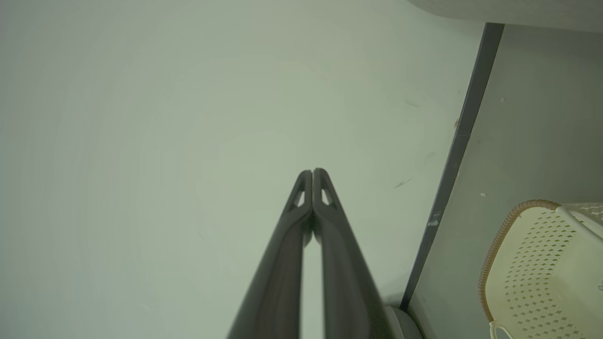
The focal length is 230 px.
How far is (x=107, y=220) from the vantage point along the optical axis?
486 millimetres

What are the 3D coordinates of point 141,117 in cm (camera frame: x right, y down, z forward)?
(-27.8, -8.6, 40.0)

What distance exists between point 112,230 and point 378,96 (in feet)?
2.058

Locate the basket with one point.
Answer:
(541,263)

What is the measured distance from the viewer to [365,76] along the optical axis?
1.422ft

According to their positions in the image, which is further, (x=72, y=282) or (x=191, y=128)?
(x=72, y=282)

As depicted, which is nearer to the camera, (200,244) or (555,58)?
(555,58)

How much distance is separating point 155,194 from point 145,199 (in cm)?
3.2

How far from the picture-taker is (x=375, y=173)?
0.544 metres

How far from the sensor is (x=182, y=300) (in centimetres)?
61.0

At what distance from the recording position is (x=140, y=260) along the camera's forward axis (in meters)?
0.537

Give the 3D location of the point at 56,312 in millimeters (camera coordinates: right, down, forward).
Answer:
(-655, 391, 581)

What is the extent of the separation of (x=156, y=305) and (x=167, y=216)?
0.307 meters

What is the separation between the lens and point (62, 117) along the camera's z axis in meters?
0.382

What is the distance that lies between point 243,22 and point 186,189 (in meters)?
0.323

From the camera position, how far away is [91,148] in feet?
1.330

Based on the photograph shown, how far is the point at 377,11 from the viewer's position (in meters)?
0.423
